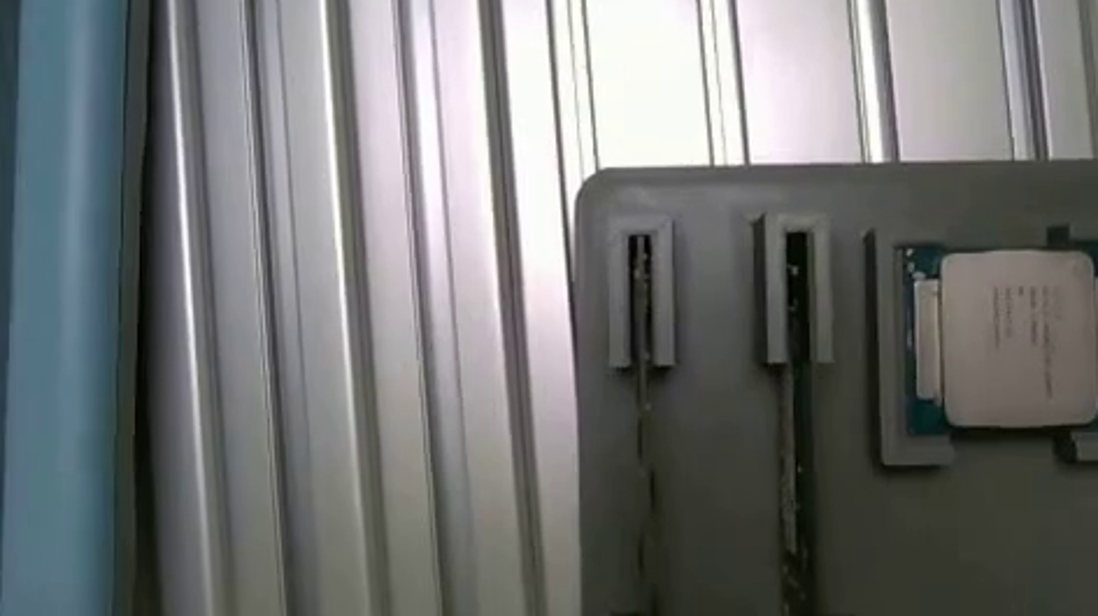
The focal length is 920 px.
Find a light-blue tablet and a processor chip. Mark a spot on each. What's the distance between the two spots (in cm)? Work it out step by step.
Light-blue tablet: pixel (33, 8), depth ≈ 20.7 cm
Processor chip: pixel (1020, 310), depth ≈ 21.7 cm
Offset across the image ≈ 23.9 cm
Depth offset = 21.7 - 20.7 = 1.0 cm
Straight-line distance = sqrt(offset across the image^2 + depth offset^2) = sqrt(23.9^2 + 1.0^2) = 23.9 cm
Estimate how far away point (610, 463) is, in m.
0.23
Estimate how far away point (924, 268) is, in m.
0.22
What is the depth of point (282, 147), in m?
0.24
